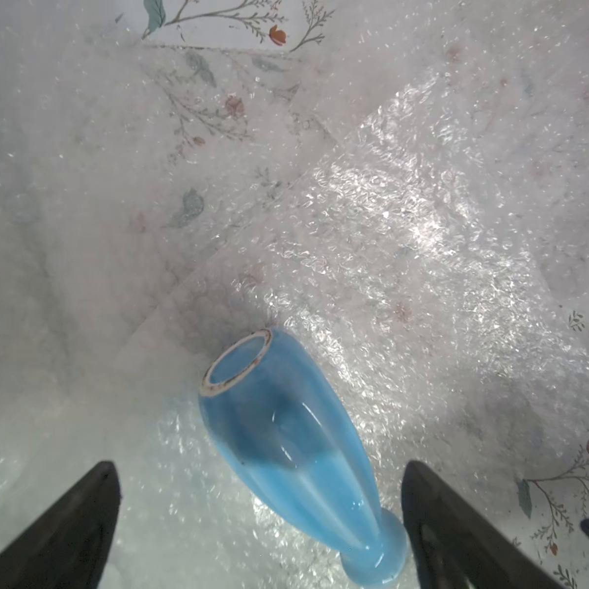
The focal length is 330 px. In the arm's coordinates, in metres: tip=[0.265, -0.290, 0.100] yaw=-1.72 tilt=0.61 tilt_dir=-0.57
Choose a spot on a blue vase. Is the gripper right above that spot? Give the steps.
Blue vase: pixel (276, 420)
Where the gripper would land: (242, 438)
Gap right in the image ~ 0.012 m
Gap up in the image ~ 0.007 m
Image right, in the arm's axes = (cos(yaw), sin(yaw)) = (cos(-1.72), sin(-1.72)) = (-0.149, -0.989)
Image up, in the arm's axes = (-sin(yaw), cos(yaw)) = (0.989, -0.149)
Move = gap right * image right + gap up * image up = 0.012 * (-0.149, -0.989) + 0.007 * (0.989, -0.149) = (0.005, -0.013) m
Goal = tip + move = (0.265, -0.290) + (0.005, -0.013) = (0.270, -0.303) m
Distance to move = sqrt(0.005**2 + (-0.013)**2) = 0.014 m
Lined up (within 0.02 m)? 0.014 < 0.02, so yes
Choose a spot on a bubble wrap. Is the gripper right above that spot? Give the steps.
Bubble wrap: pixel (371, 262)
Where the gripper would land: (242, 438)
Gap right in the image ~ 0.094 m
Gap up in the image ~ 0.077 m
Image right, in the arm's axes = (cos(yaw), sin(yaw)) = (cos(-1.72), sin(-1.72)) = (-0.149, -0.989)
Image up, in the arm's axes = (-sin(yaw), cos(yaw)) = (0.989, -0.149)
Move = gap right * image right + gap up * image up = 0.094 * (-0.149, -0.989) + 0.077 * (0.989, -0.149) = (0.062, -0.104) m
Goal = tip + move = (0.265, -0.290) + (0.062, -0.104) = (0.327, -0.394) m
Distance to move = sqrt(0.062**2 + (-0.104)**2) = 0.121 m
Lined up (within 0.02 m)? 0.121 >= 0.02, so no
